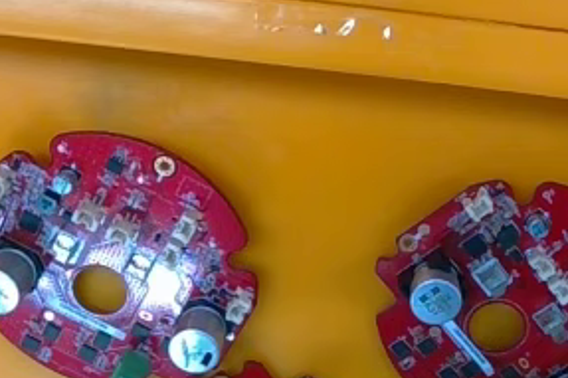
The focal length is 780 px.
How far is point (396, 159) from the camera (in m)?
0.248
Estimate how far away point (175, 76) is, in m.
0.239
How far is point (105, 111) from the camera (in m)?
0.242
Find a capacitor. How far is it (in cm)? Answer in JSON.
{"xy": [198, 339], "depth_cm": 23.5}
